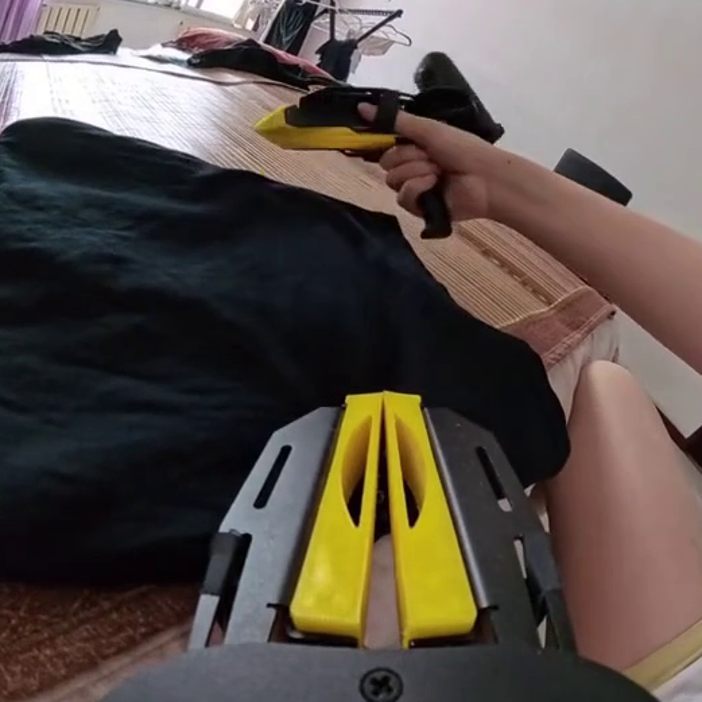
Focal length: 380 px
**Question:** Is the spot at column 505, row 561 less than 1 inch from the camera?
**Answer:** nope

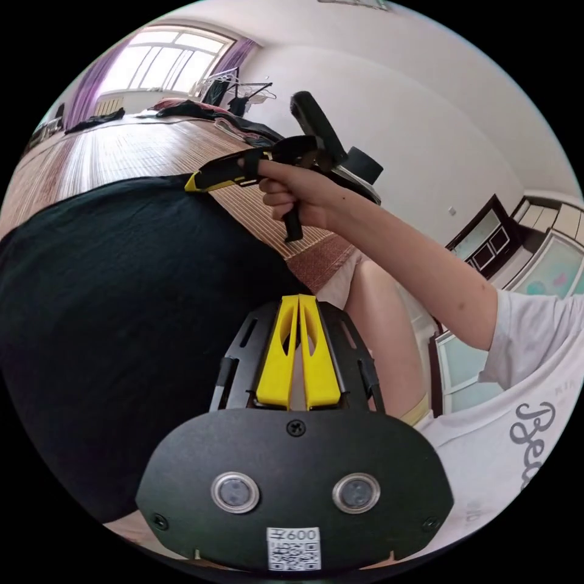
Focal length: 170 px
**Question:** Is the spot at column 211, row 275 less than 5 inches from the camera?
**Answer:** nope

